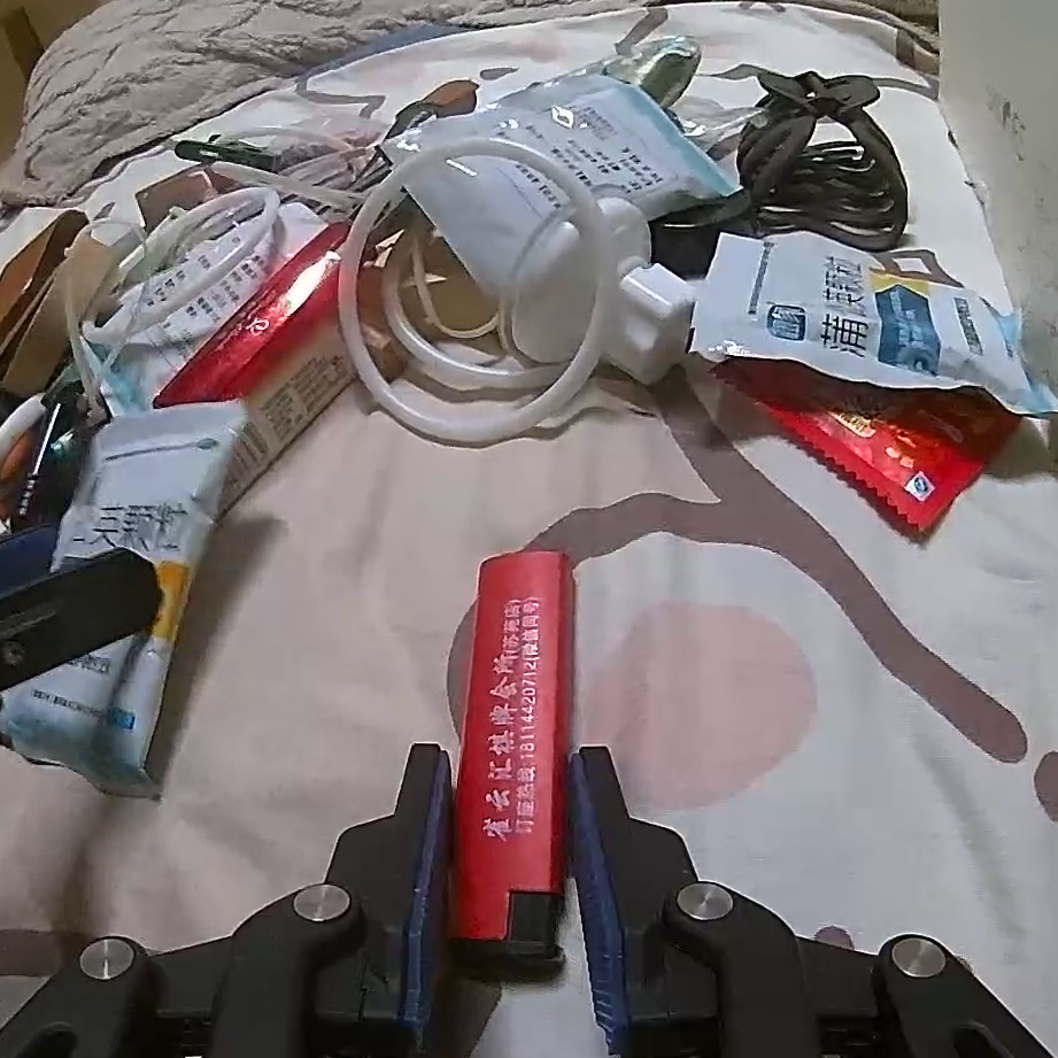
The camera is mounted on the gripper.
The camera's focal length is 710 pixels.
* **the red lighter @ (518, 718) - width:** 1.8 cm.
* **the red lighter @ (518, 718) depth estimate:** 12.0 cm.
